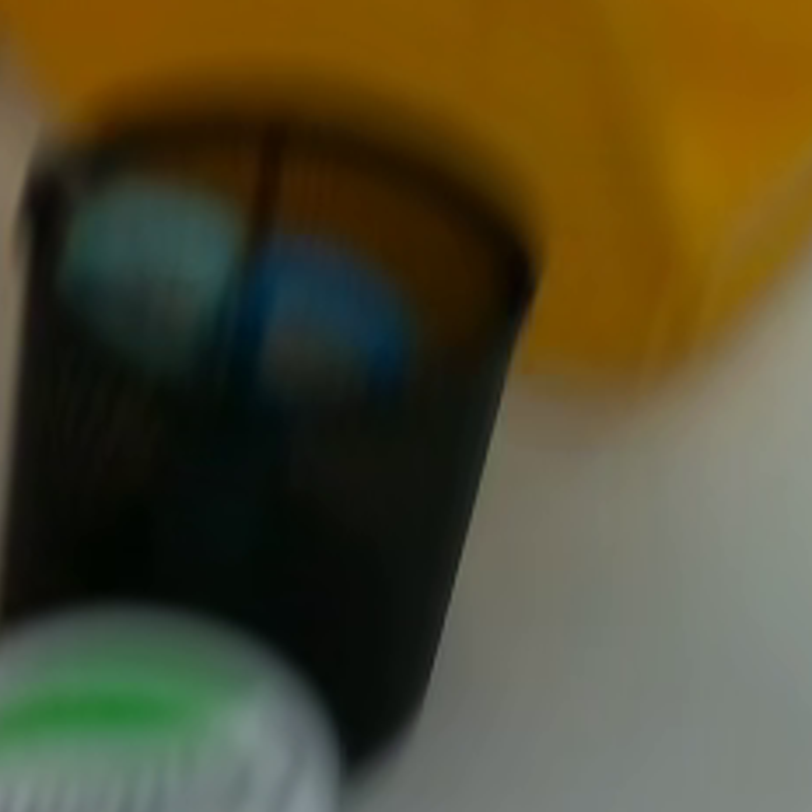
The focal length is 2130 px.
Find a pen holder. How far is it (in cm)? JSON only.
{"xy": [257, 425], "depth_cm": 31.5}
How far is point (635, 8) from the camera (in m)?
0.419
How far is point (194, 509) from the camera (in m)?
0.326
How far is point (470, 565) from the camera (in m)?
0.408
